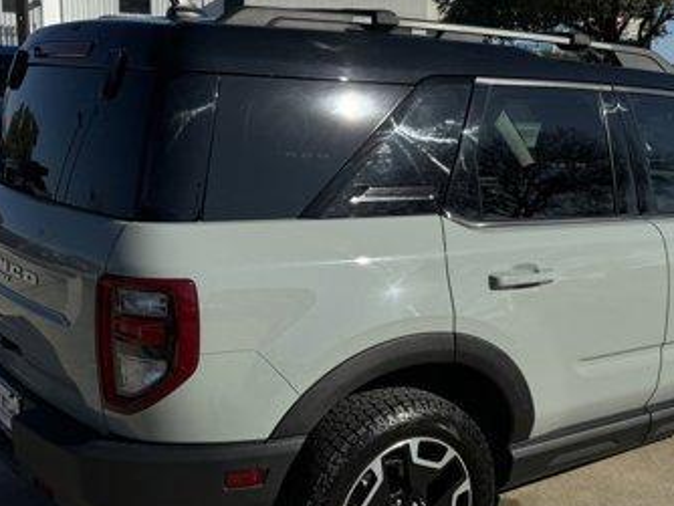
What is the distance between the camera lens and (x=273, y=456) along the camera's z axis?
260 cm

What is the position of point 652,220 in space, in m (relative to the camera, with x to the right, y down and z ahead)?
(1.12, -0.12, 3.46)

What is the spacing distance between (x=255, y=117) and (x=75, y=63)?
0.71 metres

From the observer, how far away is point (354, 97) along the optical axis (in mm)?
2783

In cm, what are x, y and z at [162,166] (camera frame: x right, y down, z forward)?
(-43, -22, 256)

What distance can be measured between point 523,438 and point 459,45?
1269 mm

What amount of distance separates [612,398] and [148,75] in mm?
1883

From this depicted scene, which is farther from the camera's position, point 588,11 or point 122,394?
point 588,11

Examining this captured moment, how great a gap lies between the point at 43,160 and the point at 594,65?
184cm

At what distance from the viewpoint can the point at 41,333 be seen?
9.38 ft

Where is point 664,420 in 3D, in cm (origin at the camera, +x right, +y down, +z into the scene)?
(122, 62, 358)

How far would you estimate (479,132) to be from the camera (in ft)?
9.95

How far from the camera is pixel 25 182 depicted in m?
3.22

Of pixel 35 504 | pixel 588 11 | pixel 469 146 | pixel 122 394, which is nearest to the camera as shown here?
pixel 122 394

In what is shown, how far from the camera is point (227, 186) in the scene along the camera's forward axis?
2.59 meters

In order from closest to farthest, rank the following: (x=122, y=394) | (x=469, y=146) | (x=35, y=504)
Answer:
(x=122, y=394) → (x=469, y=146) → (x=35, y=504)

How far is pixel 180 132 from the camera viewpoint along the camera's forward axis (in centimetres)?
257

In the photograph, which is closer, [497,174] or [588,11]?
[497,174]

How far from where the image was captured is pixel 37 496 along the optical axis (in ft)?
13.1

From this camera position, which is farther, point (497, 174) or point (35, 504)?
point (35, 504)

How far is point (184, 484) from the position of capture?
8.31 feet

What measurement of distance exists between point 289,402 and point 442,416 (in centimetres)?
52

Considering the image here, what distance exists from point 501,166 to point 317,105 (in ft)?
2.24
